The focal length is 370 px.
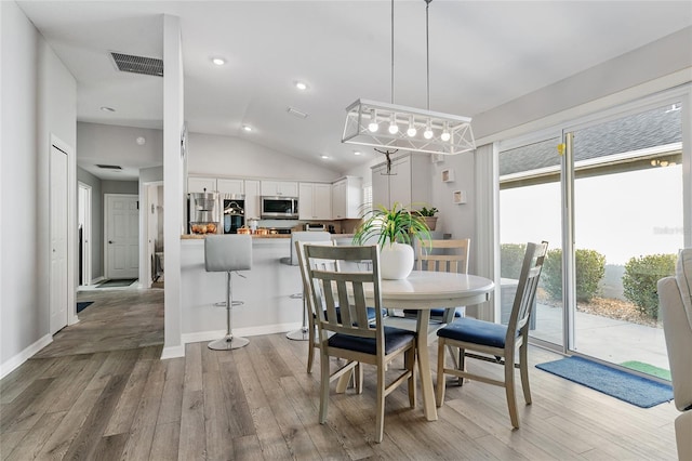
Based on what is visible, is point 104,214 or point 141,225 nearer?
point 141,225

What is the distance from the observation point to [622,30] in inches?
99.3

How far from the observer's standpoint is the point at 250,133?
6801 millimetres

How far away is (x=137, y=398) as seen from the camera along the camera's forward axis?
2.35 metres

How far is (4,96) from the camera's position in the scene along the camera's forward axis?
9.21ft

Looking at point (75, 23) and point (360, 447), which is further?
point (75, 23)

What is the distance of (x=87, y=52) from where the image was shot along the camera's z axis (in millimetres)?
3881

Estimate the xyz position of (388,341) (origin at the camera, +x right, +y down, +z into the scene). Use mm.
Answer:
(234, 607, 2021)

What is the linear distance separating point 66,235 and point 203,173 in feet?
9.36

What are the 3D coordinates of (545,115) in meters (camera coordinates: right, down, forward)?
(1.79, -1.03, 3.32)

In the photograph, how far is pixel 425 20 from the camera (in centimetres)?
290

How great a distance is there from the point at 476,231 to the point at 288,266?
6.98 feet

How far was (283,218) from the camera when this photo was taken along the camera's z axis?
7.20m

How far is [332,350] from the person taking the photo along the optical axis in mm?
2029

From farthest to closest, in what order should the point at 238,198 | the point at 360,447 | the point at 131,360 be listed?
the point at 238,198
the point at 131,360
the point at 360,447

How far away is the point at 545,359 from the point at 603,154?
176 cm

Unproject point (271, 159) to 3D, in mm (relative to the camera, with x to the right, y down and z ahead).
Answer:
(-1477, -1412, 7359)

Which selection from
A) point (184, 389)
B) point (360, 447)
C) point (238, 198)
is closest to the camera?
point (360, 447)

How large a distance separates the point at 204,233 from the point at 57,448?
2.29m

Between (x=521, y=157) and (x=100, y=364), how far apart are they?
4.30 meters

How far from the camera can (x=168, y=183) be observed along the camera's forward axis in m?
3.19

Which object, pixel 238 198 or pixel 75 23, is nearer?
pixel 75 23

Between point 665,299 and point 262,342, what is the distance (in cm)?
313
